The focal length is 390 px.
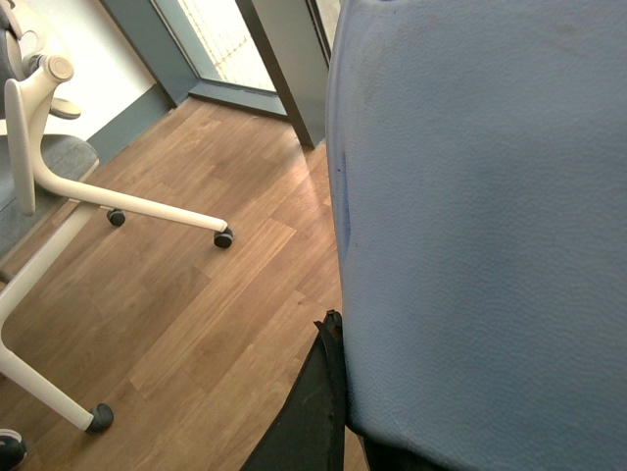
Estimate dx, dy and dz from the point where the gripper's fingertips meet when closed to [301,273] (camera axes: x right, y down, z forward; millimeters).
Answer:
(-35, 50, 778)

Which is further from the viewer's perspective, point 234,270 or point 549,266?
point 234,270

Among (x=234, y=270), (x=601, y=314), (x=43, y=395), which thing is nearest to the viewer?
(x=601, y=314)

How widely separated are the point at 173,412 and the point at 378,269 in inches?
32.47

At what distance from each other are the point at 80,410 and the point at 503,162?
95.5cm

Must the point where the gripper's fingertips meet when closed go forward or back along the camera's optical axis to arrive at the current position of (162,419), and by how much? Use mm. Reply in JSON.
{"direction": "forward", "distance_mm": 668}

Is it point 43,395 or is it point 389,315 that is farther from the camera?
point 43,395

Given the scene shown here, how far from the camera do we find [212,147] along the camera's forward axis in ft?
4.487

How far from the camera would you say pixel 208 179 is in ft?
4.085

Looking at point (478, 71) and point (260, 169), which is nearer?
point (478, 71)

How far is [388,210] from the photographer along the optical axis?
72 millimetres

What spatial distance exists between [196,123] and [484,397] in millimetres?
1619

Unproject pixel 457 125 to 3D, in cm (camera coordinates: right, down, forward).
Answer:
(2.4, -1.9, 6.5)

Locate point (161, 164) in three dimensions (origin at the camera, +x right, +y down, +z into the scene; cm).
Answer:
(-54.9, -27.7, 140.8)

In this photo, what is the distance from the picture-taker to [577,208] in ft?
0.199

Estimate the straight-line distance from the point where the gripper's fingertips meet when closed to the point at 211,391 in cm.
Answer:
75.4

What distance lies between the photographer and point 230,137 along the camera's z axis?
1.370 meters

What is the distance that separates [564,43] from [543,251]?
3.4 cm

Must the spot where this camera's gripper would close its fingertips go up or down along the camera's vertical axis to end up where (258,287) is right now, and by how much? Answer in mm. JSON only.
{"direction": "down", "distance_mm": 85}

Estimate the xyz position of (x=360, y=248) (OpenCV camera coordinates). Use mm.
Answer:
(9, 1, 78)

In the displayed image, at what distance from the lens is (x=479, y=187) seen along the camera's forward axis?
6.4cm

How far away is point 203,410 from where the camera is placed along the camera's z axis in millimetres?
751

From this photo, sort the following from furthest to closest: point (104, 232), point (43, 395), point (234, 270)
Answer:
point (104, 232)
point (234, 270)
point (43, 395)

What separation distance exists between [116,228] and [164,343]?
534 millimetres

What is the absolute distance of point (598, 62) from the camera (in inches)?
2.42

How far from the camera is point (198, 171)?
1295 millimetres

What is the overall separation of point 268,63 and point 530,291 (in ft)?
3.499
